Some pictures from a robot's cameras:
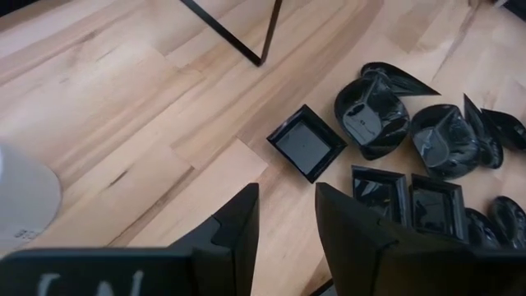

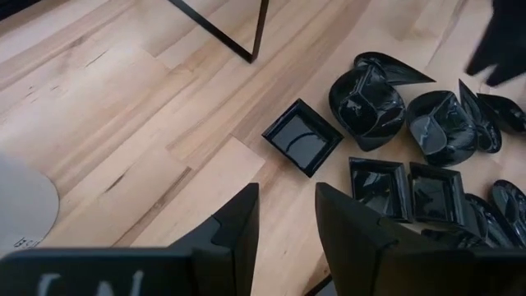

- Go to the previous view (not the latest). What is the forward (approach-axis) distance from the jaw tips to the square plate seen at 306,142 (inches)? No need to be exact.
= 6
